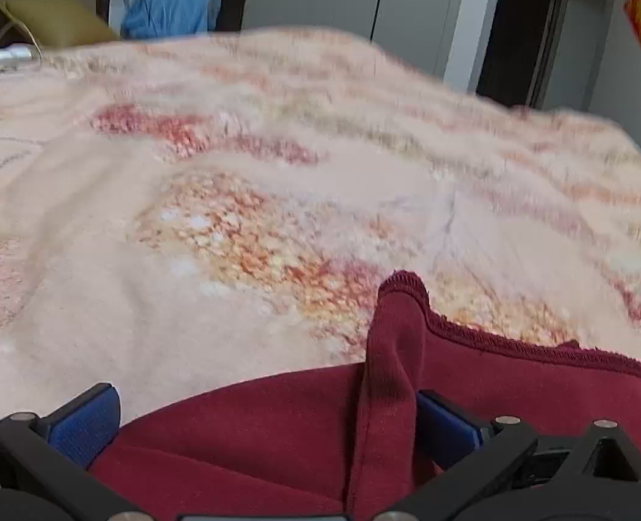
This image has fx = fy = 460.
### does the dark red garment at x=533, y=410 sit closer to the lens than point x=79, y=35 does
yes

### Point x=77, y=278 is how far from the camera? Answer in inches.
About 6.8 inches.

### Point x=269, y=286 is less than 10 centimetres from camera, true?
no

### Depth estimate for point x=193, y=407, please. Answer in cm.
About 12.6 centimetres.

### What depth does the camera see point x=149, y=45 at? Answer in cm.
I'd say 88.5 centimetres.

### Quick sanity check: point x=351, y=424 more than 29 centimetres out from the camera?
no

